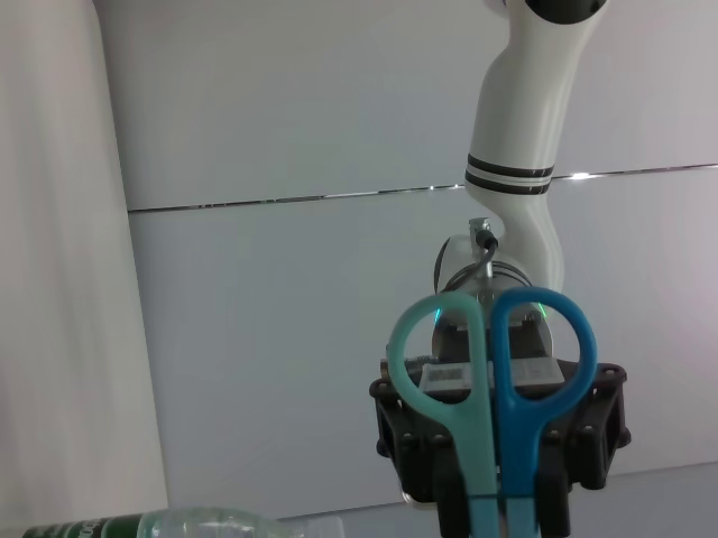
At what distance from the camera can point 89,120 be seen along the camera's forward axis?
2.011 feet

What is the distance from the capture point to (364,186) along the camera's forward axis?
0.776 m

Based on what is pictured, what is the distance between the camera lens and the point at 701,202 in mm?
826

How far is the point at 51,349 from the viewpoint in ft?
1.522

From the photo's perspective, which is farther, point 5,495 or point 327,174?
point 327,174

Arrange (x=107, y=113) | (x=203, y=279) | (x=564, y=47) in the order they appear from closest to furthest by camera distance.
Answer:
1. (x=564, y=47)
2. (x=107, y=113)
3. (x=203, y=279)

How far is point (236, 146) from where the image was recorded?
2.454 feet

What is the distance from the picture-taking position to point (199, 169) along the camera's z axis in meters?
0.749

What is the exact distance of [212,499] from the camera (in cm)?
84.3

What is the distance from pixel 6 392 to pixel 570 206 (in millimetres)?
630

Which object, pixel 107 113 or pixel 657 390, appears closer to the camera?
pixel 107 113

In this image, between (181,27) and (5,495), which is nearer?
(5,495)

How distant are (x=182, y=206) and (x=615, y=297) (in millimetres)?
529

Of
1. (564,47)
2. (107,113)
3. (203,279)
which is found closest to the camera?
(564,47)

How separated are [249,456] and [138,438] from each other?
6.60 inches

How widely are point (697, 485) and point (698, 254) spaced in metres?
0.299

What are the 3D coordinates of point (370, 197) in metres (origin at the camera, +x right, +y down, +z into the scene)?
(0.004, -0.084, 0.782)

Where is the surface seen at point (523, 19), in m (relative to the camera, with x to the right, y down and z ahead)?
(0.082, -0.132, 0.361)

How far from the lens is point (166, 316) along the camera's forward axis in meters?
0.784

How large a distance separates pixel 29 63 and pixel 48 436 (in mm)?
253

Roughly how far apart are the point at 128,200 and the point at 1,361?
1.288ft

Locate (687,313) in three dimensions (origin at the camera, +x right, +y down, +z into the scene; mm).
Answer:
(401, 54, 860)

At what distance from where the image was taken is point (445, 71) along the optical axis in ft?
2.474
